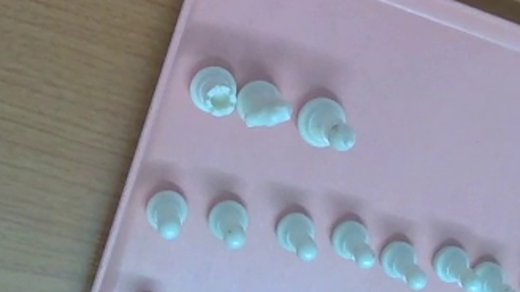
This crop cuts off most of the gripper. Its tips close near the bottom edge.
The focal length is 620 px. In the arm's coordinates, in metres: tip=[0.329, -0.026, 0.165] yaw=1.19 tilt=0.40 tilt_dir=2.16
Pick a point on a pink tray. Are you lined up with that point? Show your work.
Pink tray: at (509, 140)
Going straight down, the gripper lands at: (188, 103)
Offset right in the image ≈ 0.139 m
Offset up in the image ≈ -0.023 m
Image right, in the arm's axes = (cos(yaw), sin(yaw)) = (cos(1.19), sin(1.19)) = (0.372, 0.928)
Image up, in the arm's axes = (-sin(yaw), cos(yaw)) = (-0.928, 0.372)
Move = offset right · image right + offset up · image up = 0.139 · (0.372, 0.928) + (-0.023) · (-0.928, 0.372) = (0.073, 0.120) m
Target = tip + move = (0.329, -0.026) + (0.073, 0.120) = (0.402, 0.094) m
Distance to move = √(0.073² + 0.120²) = 0.140 m
Lined up (within 0.02 m)? 0.140 ≥ 0.02, so no
